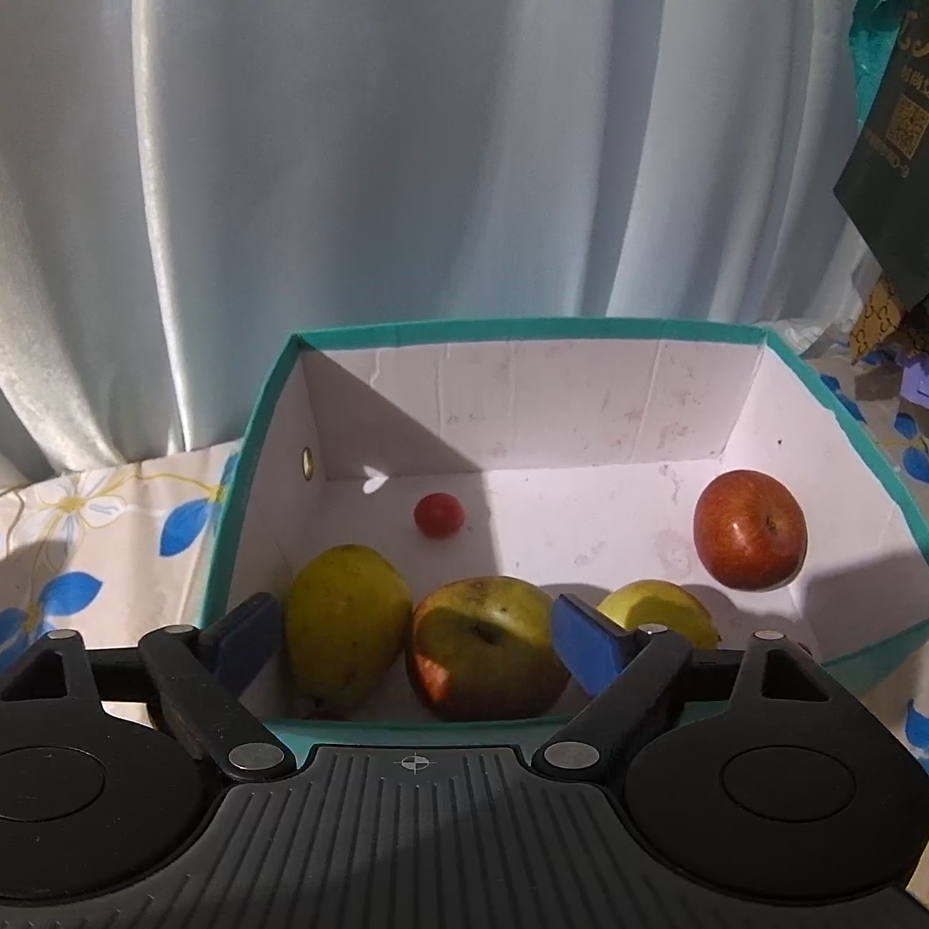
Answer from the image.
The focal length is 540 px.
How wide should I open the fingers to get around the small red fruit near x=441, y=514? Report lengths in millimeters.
~27mm
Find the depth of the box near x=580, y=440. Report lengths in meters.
~0.325m
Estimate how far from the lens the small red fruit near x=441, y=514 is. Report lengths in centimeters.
~29.4cm
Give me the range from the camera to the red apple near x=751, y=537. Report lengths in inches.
~9.2in
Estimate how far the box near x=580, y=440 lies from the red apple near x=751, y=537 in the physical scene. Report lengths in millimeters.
~126mm
